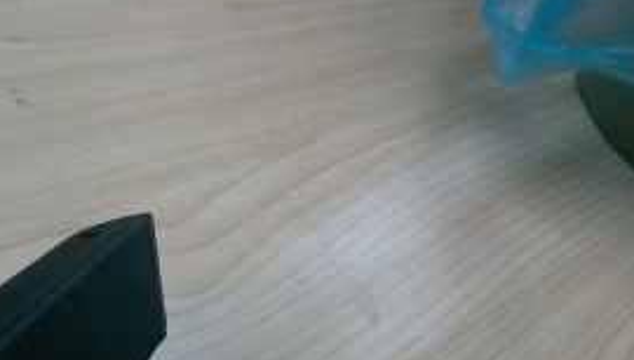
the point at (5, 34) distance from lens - 21.3 centimeters.
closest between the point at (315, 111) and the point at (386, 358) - The point at (386, 358).
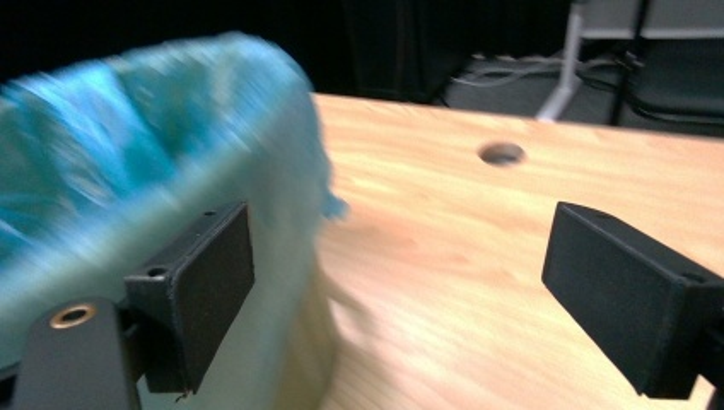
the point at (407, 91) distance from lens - 170.7 centimeters.
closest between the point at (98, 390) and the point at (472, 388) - The point at (98, 390).
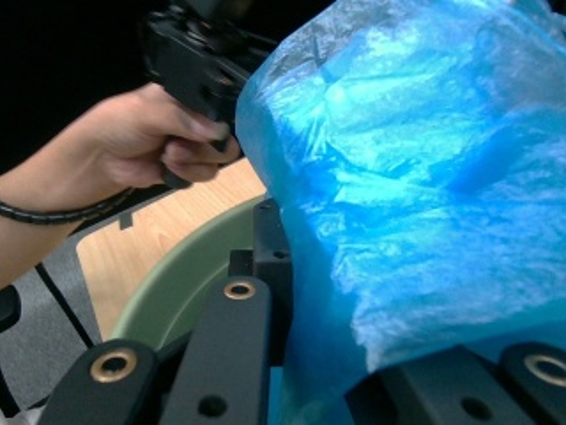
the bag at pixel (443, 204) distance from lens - 7.7 centimeters.
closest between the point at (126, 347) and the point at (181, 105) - The point at (126, 347).
